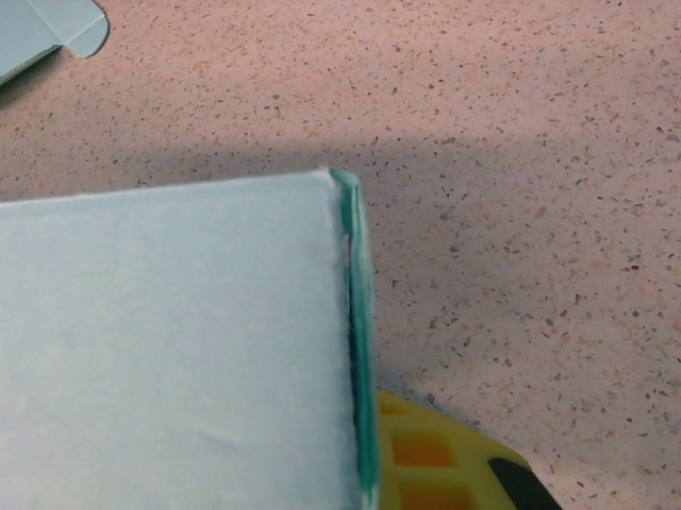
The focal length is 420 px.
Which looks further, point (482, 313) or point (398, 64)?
point (398, 64)

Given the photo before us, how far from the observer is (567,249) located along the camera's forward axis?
183 mm

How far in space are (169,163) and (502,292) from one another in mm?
201

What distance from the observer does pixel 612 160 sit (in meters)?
0.194

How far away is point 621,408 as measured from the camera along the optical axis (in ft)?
0.513

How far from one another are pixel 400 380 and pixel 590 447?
74 mm

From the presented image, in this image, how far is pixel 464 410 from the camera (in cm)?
16.7

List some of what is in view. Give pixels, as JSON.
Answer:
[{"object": "box", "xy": [170, 351]}]

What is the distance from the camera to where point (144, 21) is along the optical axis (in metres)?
0.310

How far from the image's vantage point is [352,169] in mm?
222

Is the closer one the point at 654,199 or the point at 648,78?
the point at 654,199

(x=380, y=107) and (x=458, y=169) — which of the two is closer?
(x=458, y=169)

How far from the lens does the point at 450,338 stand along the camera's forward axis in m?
0.179

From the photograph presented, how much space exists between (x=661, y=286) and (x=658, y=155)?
0.064m

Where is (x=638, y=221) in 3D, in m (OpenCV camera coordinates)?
(0.130, -0.017, 0.181)

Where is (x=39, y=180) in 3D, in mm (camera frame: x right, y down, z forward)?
(-198, -52, 270)

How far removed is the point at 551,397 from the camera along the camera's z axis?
0.163 m

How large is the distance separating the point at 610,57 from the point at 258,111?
0.639ft
